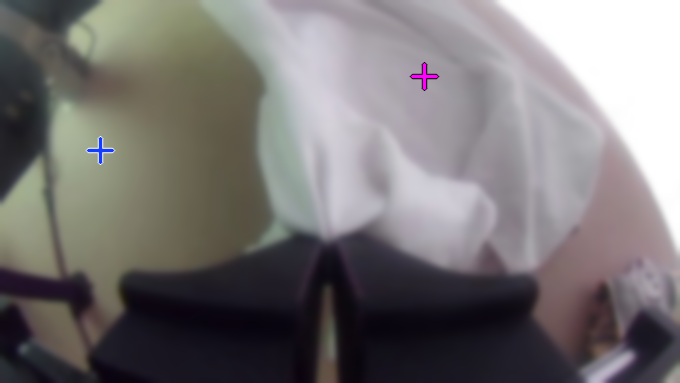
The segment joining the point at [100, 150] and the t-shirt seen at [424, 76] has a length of 43 cm.
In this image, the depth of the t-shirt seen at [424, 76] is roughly 32 cm.
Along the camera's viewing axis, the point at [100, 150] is 30 cm out.
